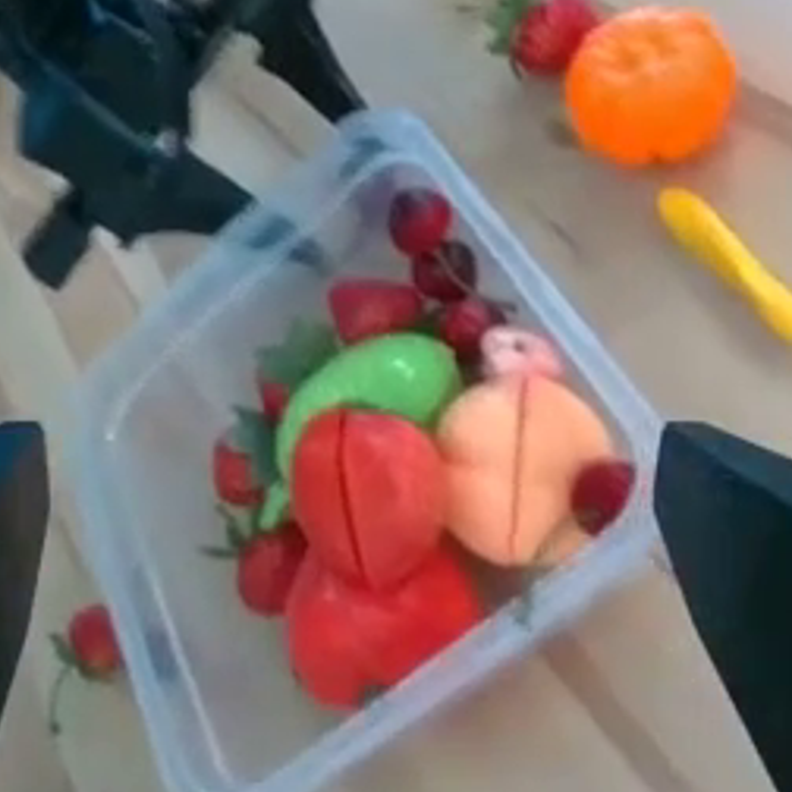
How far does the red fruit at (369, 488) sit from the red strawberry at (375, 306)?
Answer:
3 inches.
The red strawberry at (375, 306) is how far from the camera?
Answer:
13 inches.
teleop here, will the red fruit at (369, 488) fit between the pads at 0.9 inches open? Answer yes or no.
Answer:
No.
